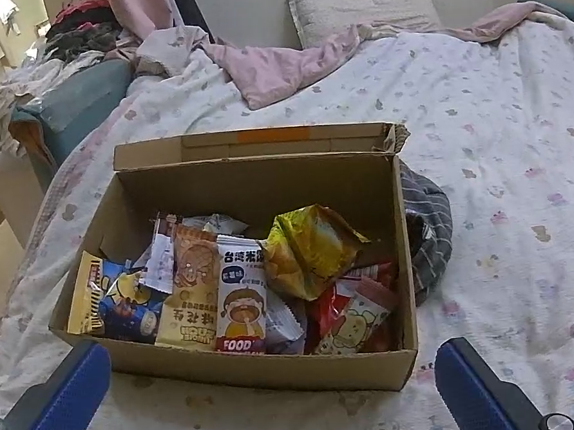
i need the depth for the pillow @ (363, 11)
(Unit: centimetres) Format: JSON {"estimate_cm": 141.4}
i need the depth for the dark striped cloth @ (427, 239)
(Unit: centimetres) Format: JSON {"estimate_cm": 34.6}
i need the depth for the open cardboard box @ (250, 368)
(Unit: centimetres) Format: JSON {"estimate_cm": 26.7}
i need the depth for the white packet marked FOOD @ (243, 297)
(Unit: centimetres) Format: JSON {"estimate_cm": 28.9}
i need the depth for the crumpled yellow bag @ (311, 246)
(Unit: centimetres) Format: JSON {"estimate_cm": 29.4}
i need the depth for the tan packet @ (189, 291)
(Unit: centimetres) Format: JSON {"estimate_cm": 30.9}
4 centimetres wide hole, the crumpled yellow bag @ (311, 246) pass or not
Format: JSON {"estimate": false}
